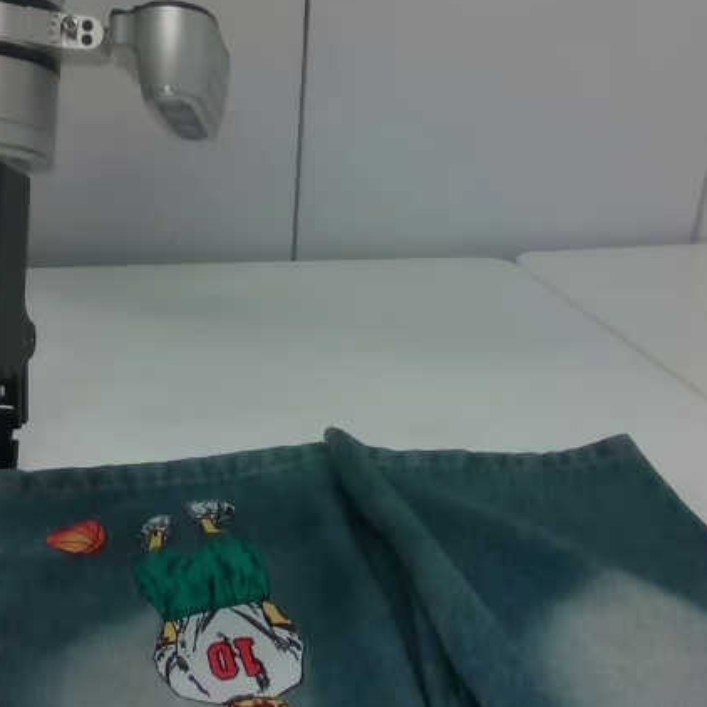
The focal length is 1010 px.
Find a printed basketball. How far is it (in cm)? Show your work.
Position in the image: (77, 533)
Edges: (47, 536), (106, 536)
Span in pixels = 106 - 47 = 59 px
Actual span ≈ 2.7 cm
Depth = focal length · actual span / span in pixels = 1010 · 2.7 / 59 = 46.2 cm
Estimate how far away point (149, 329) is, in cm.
70.8
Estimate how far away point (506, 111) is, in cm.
83.6
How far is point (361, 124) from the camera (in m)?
0.816
